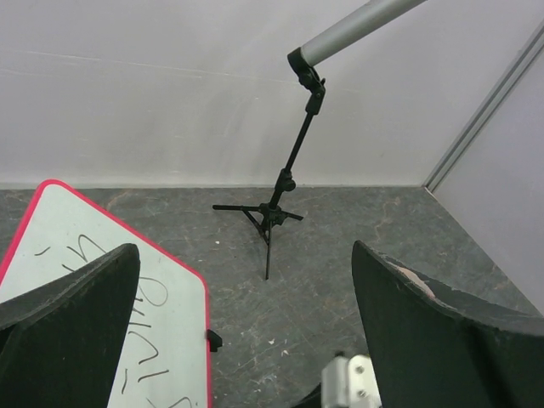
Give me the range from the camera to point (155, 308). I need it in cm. 44.0
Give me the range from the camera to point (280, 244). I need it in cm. 70.8
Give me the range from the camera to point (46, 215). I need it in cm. 36.4
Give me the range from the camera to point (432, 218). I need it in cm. 93.4
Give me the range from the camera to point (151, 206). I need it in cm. 68.0
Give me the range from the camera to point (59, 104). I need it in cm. 57.3
